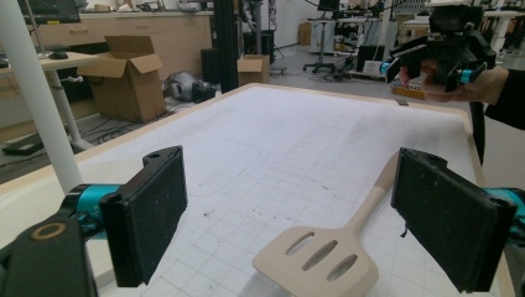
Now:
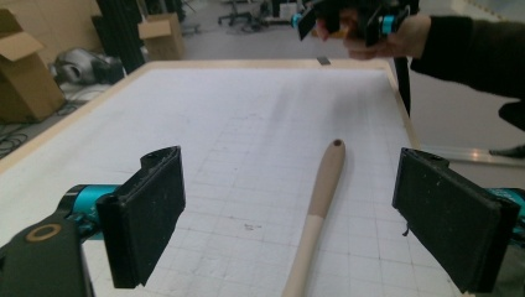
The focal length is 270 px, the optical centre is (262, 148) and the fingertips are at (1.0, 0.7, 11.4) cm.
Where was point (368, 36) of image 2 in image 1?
[447, 84]
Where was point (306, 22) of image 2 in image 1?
[393, 69]
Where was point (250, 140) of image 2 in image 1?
[332, 140]
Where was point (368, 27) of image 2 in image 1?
[448, 77]
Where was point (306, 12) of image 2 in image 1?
[394, 61]
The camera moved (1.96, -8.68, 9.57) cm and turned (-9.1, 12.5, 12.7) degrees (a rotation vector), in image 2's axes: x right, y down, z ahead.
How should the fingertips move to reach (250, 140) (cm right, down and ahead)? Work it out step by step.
In image 1: (332, 140)
Lens distortion: small
Corrected for the turn = (332, 140) rotated by (9.1, -12.5, -12.7) degrees = (265, 89)
Shift in y = 89 − 140 = -51 px
Pixels from centre = 89 − 148 = -59 px
Depth = (focal length × move down − pixels from centre × move ahead) ÷ shift = (270 × (-8.68) − (-59) × 9.57) ÷ (-51) = (-2343.6 − (-564.63)) ÷ (-51) = -1778.97 ÷ (-51) = 34.9 cm
Right of the camera = (x − centre x) × depth ÷ focal length = (250 − 262) × 34.9 ÷ 270 = -1.6 cm
Down from the camera = (y − centre y) × depth ÷ focal length = (140 − 148) × 34.9 ÷ 270 = -1.0 cm
Offset = (right, down, depth) − fingertips = (-1.6, -1.0, 34.9) − (1.0, 0.7, 11.4) = (-2.6, -1.7, 23.5) cm
Between the fingers? no
